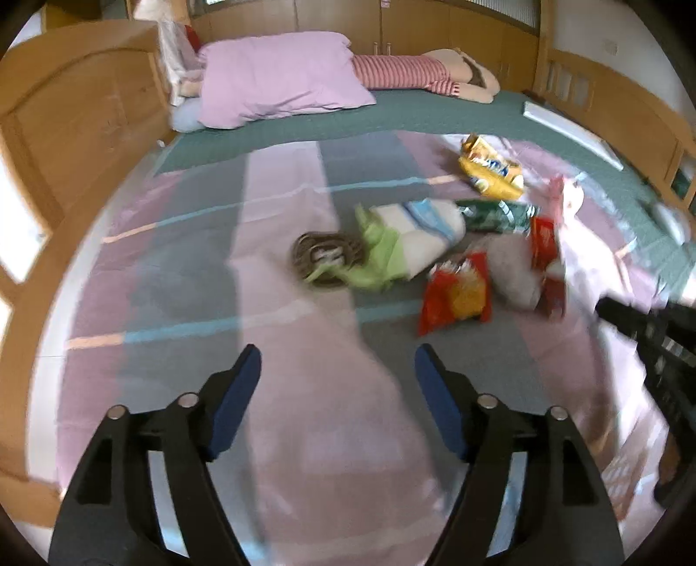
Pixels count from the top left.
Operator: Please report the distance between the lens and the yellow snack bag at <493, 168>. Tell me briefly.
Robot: It's roughly 328 mm from the lens.
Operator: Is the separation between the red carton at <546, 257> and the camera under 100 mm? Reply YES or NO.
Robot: NO
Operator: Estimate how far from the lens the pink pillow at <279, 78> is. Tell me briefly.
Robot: I'd say 568 mm.
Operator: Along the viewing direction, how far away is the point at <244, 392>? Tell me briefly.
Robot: It's 91 mm away.
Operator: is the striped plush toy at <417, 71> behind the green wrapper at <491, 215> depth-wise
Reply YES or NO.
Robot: YES
